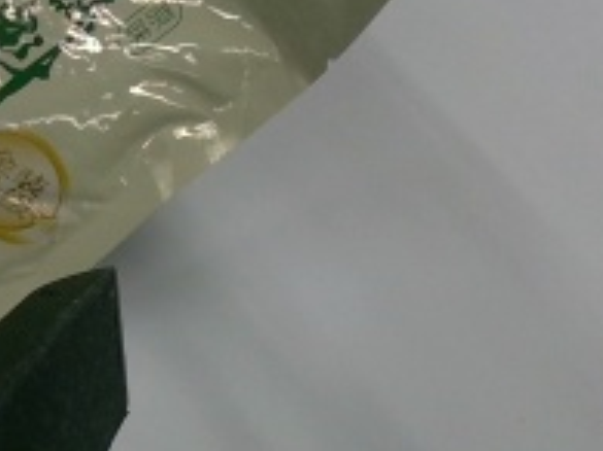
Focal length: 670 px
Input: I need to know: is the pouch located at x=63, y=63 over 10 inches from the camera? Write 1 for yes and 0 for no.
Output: 0
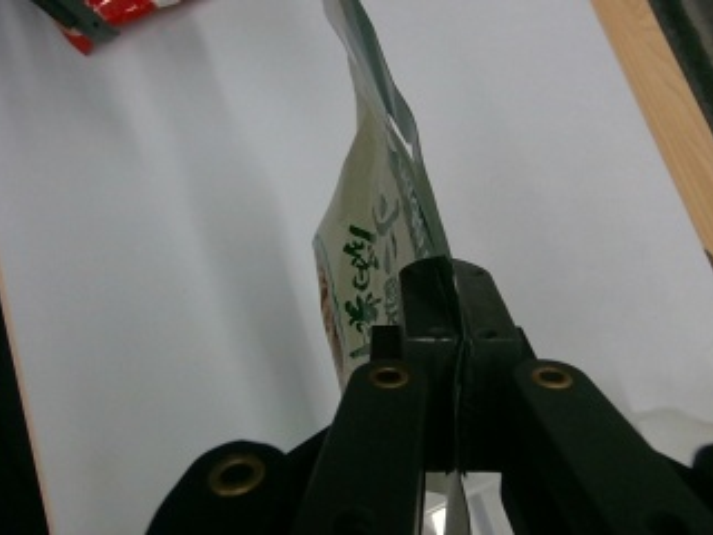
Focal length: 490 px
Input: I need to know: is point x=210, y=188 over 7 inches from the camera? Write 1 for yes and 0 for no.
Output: 1
